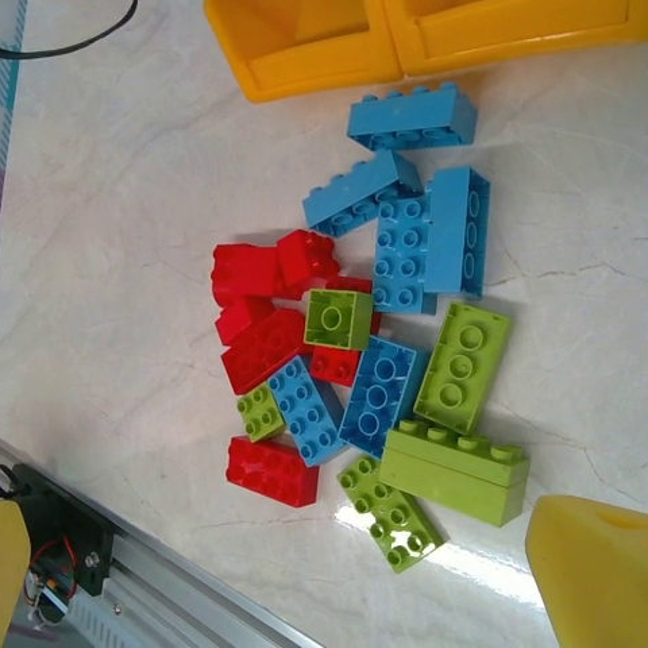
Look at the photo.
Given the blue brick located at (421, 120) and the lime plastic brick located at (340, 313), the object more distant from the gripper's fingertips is the blue brick.
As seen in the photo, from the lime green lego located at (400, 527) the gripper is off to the left.
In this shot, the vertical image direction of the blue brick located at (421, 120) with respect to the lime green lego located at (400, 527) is up.
